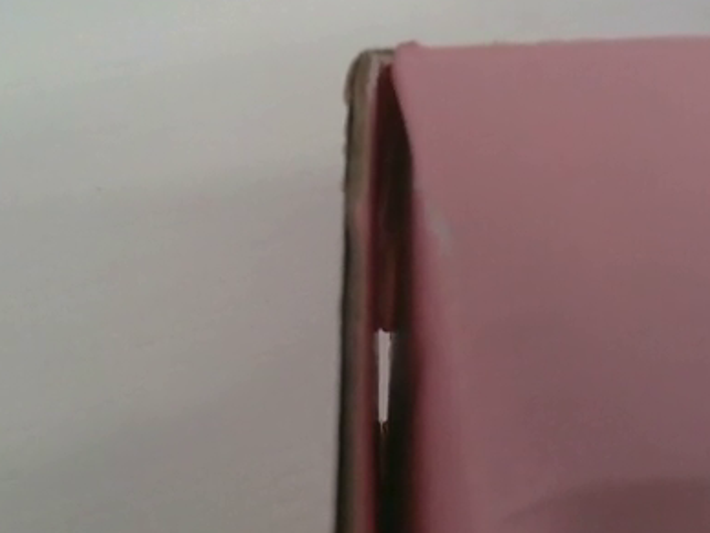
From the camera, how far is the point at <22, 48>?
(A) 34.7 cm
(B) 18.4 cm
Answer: B
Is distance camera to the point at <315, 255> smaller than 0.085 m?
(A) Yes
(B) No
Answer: B
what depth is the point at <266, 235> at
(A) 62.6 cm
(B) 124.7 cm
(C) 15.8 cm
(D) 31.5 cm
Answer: C
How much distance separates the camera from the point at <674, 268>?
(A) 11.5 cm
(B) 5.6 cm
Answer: B
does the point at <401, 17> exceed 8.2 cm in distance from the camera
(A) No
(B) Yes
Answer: B
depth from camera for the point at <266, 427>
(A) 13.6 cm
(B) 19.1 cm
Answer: A
